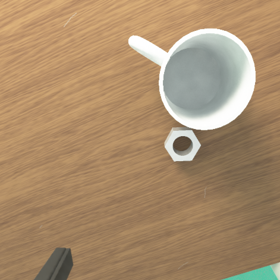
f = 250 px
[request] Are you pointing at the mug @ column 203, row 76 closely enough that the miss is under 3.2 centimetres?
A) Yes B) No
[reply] B) No
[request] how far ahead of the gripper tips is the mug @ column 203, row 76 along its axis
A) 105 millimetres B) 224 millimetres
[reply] B) 224 millimetres
